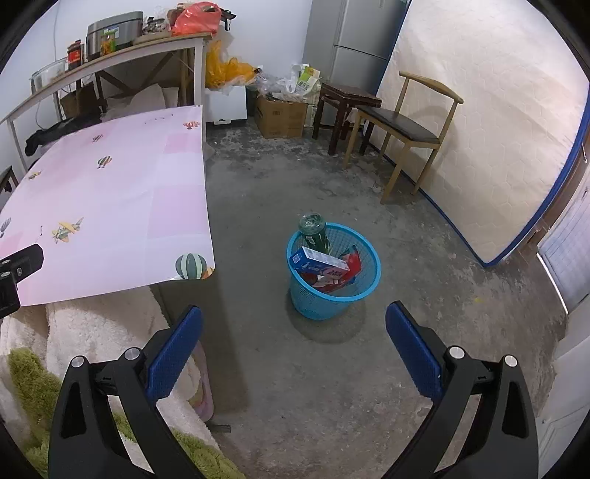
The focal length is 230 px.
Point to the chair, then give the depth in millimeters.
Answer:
(406, 129), 883 millimeters

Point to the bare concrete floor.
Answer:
[424, 280]

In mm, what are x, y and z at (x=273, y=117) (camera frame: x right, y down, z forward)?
(-126, -850, 1361)

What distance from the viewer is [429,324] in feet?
2.296

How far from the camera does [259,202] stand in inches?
39.59

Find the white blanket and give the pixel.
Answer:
(96,324)

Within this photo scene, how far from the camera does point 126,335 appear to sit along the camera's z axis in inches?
7.34

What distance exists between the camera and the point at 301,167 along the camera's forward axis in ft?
4.092

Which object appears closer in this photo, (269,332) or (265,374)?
(265,374)

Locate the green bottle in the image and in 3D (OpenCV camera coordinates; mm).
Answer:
(312, 227), at (51, -41, 562)

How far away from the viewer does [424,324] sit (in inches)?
27.52

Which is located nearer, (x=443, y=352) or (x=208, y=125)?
(x=443, y=352)

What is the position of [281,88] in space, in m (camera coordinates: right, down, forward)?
(-0.077, -1.084, 1.313)

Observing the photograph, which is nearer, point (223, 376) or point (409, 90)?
point (223, 376)

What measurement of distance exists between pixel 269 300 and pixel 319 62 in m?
1.868

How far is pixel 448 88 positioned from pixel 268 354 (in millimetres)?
1484

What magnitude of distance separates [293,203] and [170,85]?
1.340 meters

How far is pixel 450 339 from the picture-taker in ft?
2.164

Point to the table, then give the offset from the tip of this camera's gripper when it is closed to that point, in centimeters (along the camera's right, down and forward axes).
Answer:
(111, 206), offset (-24.7, -8.7, 10.4)

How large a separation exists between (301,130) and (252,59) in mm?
973

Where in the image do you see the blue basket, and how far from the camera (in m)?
(363,291), 0.560 m

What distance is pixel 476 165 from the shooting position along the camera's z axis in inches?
34.53

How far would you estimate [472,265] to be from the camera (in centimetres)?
93.5
